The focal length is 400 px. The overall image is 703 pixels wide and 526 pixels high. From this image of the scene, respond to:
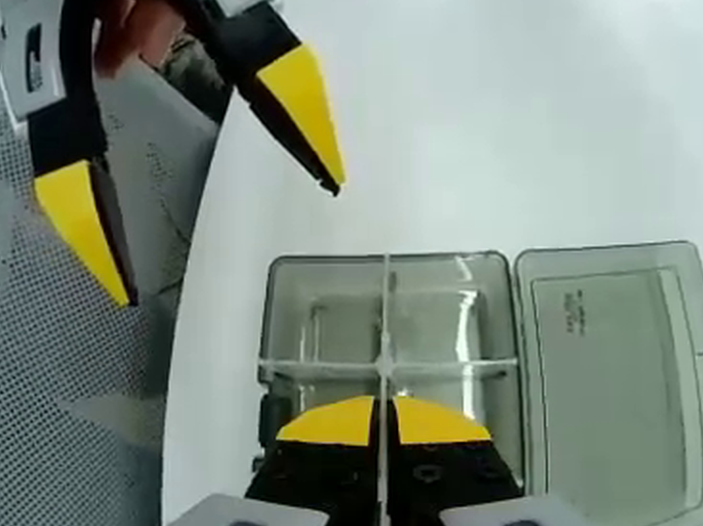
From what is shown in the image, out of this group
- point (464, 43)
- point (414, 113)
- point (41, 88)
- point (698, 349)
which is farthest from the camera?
point (464, 43)

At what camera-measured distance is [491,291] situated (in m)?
0.200

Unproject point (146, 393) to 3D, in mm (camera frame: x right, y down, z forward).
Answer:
(-143, 94, 247)

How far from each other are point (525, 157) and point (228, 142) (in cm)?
22.6

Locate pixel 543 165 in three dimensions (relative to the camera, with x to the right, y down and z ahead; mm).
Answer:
(133, -66, 253)

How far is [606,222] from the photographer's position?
8.99 inches

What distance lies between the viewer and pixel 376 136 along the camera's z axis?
282 millimetres

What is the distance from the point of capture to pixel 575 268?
18.7 cm

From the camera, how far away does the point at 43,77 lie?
9.0 cm

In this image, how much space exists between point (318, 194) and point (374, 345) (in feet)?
0.357

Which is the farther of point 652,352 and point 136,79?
point 136,79

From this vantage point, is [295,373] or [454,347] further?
[454,347]

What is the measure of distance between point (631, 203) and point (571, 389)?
0.145 metres

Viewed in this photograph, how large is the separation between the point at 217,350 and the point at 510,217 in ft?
0.657

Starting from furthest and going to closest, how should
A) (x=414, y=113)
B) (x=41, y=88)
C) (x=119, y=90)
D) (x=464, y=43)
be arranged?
(x=464, y=43) → (x=414, y=113) → (x=119, y=90) → (x=41, y=88)

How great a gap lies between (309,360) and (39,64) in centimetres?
19.4

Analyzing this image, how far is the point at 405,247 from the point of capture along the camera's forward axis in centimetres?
24.4

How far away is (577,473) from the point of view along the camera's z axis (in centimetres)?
16.2

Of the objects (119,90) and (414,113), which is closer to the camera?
(119,90)

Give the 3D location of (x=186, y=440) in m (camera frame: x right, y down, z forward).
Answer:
(-0.099, 0.109, 0.213)

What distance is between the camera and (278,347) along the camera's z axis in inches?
7.48

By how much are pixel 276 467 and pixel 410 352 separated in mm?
148

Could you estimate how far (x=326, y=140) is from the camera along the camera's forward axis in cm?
12.7
